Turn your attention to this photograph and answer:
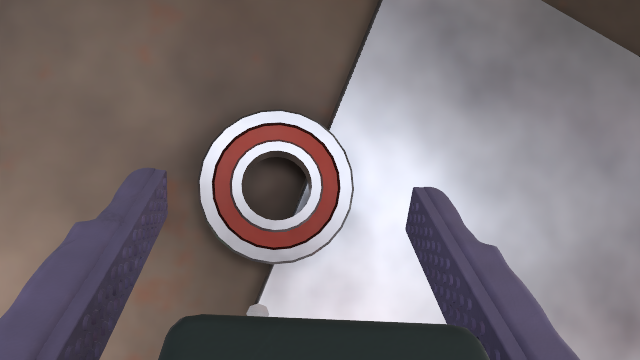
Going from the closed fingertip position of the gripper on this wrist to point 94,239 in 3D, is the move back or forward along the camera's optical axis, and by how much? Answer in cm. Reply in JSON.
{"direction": "back", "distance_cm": 5.1}

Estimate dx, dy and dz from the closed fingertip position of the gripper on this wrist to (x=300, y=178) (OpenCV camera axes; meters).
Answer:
(0.001, -0.008, 0.053)

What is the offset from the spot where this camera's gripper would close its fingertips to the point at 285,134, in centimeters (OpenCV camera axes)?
(-0.4, -2.5, 3.4)

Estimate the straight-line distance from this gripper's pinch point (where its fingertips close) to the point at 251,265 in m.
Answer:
0.058

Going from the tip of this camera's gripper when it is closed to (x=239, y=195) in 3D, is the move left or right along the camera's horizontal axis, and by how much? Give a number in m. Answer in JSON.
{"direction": "left", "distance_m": 0.022}

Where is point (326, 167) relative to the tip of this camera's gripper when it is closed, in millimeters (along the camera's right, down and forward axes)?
(12, -12, 34)

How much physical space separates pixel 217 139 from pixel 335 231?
0.059 metres

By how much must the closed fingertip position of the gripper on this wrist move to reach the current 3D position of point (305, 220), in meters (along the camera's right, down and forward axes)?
(0.004, 0.009, 0.030)

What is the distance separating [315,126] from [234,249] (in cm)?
5.8

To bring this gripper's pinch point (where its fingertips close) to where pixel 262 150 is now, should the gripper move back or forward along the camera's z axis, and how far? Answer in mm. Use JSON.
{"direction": "forward", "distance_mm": 31}

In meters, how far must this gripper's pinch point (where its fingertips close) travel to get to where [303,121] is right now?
0.046

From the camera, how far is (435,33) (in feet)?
0.768

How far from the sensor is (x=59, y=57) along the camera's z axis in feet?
0.659

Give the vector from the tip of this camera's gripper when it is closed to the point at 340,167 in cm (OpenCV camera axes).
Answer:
(1.8, -1.2, 3.3)

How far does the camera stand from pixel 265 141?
20.0 centimetres

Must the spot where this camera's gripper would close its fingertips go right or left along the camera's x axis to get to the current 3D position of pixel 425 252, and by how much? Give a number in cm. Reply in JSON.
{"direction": "right", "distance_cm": 4.1}

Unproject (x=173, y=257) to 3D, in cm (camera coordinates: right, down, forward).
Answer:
(-6.0, 3.2, 20.7)

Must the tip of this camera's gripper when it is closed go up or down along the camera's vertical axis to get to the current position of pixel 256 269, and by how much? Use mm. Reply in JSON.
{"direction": "down", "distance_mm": 31}

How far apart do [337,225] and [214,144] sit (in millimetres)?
58

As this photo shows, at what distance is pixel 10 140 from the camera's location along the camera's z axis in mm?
195
